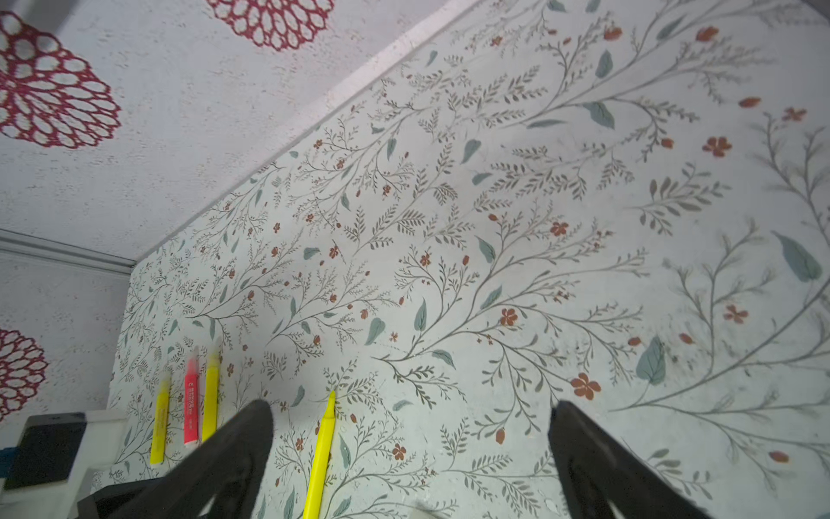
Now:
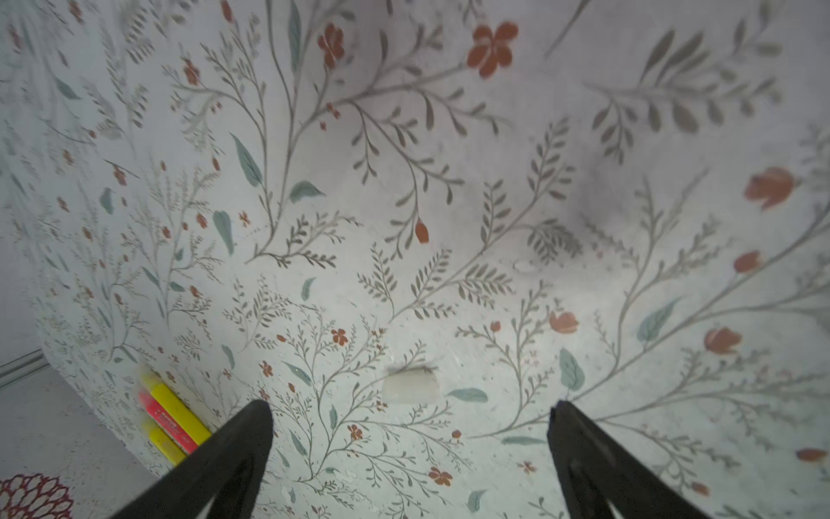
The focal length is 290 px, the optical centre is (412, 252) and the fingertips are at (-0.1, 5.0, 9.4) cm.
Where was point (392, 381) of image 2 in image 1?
[418, 514]
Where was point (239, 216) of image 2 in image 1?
[391, 333]
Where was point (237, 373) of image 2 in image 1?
[293, 412]
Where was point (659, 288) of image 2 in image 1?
out of view
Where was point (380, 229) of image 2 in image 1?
[476, 413]
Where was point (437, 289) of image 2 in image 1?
[489, 476]
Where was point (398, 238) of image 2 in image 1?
[484, 427]
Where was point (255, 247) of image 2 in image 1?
[386, 355]
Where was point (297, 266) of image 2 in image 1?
[405, 387]
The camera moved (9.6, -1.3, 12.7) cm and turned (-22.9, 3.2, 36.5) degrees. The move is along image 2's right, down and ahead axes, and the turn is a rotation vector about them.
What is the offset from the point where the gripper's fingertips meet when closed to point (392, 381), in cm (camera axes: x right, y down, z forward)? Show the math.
Same point in image 1: (418, 514)
Lens distortion: small, but non-square pixels can throw off triangulation
Depth by eye ≈ 19.7 cm
Right of the camera ≈ -1.3 cm
Down from the camera ≈ 8.2 cm
From the fingertips = (right, down, depth) - fingertips = (-1.3, 8.2, 19.7) - (-0.1, 5.0, 9.4) = (-1.2, 3.2, 10.3) cm
Between the fingers? no
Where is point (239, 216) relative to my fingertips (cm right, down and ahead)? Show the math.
Same point in image 1: (391, 333)
Lens distortion: small
With the camera's turn undone = (391, 333) rotated by (22.9, -3.2, -36.5) degrees = (392, 224)
Shift in x = 392 - 239 = 153 px
Pixels from centre = 392 - 412 = -20 px
Depth = (focal length * move right - pixels from centre * move ahead) / shift = (290 * 9.6 - (-20) * 12.7) / 153 = (2784 - (-254)) / 153 = 3038 / 153 = 19.9 cm
Right of the camera ≈ -11.9 cm
Down from the camera ≈ -2.2 cm
From the fingertips = (right, down, depth) - fingertips = (-11.9, -2.2, 19.9) - (-0.1, 5.0, 9.4) = (-11.8, -7.2, 10.5) cm
Between the fingers? no
